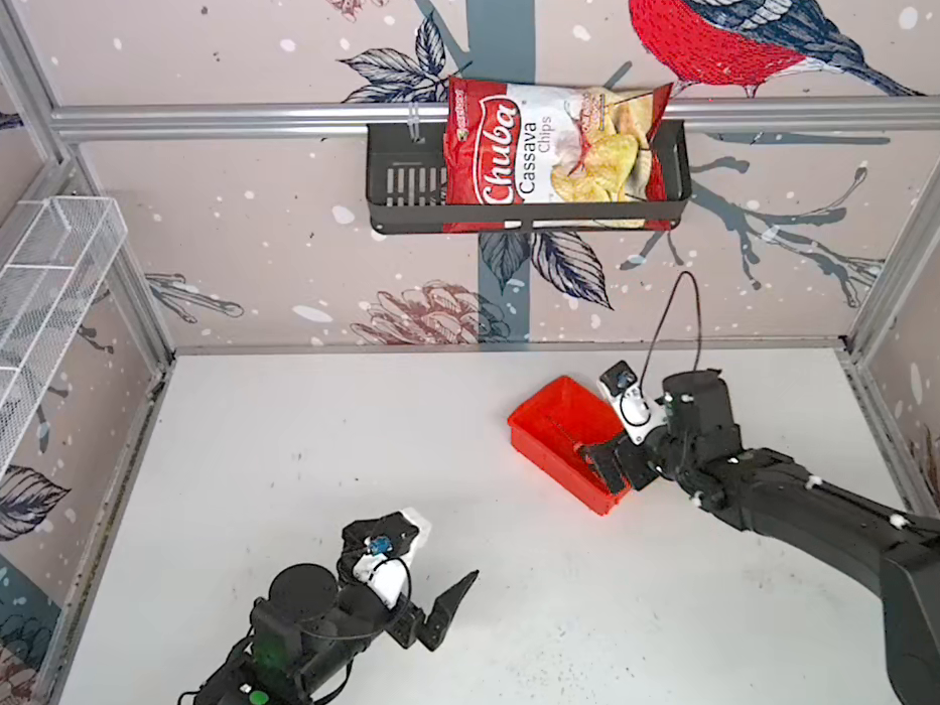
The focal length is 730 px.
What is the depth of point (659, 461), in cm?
82.2
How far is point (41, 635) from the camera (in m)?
0.947
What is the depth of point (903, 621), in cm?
50.0
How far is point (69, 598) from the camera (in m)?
0.998
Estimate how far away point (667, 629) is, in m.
0.919
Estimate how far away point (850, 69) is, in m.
0.929
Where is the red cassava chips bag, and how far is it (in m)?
(510, 142), 0.890 m
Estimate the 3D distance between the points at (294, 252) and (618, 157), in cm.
51.7
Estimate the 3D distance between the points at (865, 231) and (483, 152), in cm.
61.4
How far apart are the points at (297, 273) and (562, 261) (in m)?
0.422
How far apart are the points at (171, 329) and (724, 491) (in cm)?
95.3
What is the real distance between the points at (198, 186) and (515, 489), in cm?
63.2
